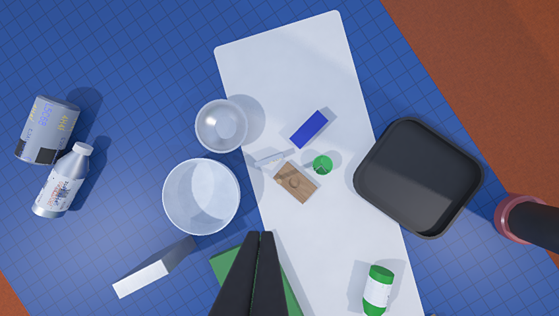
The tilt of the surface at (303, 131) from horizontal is 0 degrees.
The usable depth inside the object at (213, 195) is 0.044 meters.
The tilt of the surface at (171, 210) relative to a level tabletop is 85 degrees.
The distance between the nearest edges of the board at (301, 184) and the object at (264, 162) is 0.008 meters.
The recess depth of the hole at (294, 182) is 0.004 meters.
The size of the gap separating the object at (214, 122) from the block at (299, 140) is 0.078 meters.
